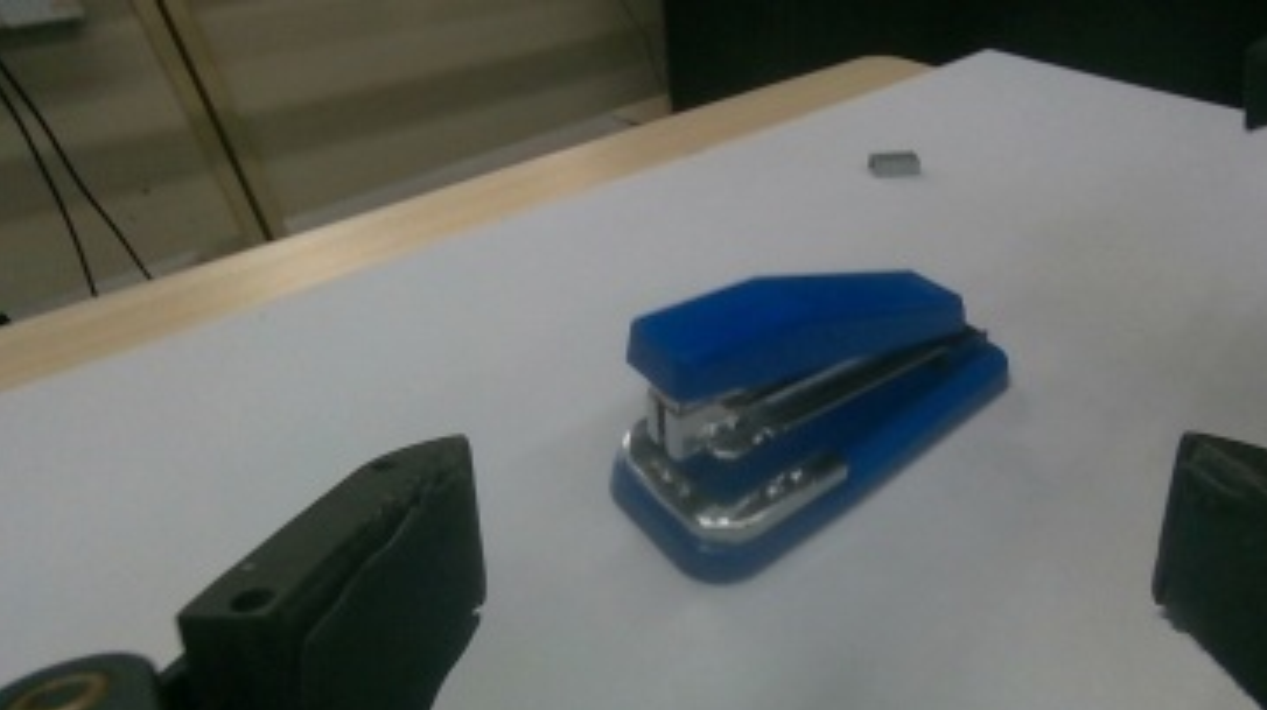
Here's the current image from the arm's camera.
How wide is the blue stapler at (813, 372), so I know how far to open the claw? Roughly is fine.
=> The real width of the blue stapler at (813, 372) is roughly 7 cm.
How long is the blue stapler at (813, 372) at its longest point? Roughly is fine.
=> The maximum extent of the blue stapler at (813, 372) is roughly 12 cm.
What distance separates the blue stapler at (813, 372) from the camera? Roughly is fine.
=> The estimated depth of the blue stapler at (813, 372) from the camera is 21 cm.
